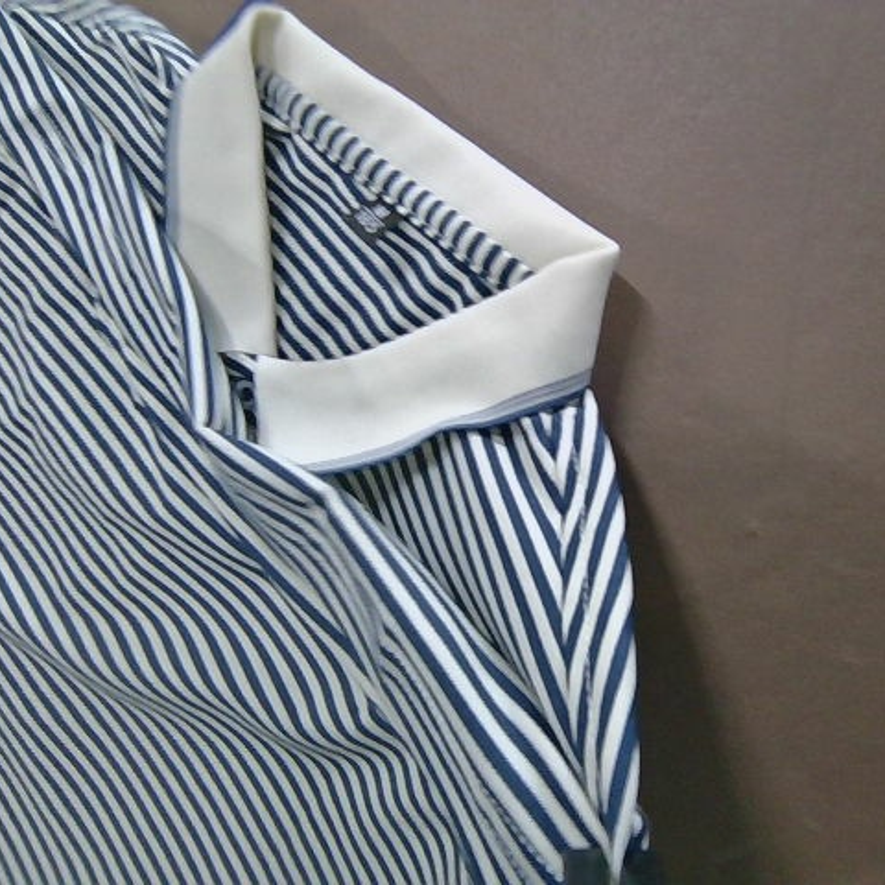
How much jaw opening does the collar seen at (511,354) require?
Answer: 96 mm.
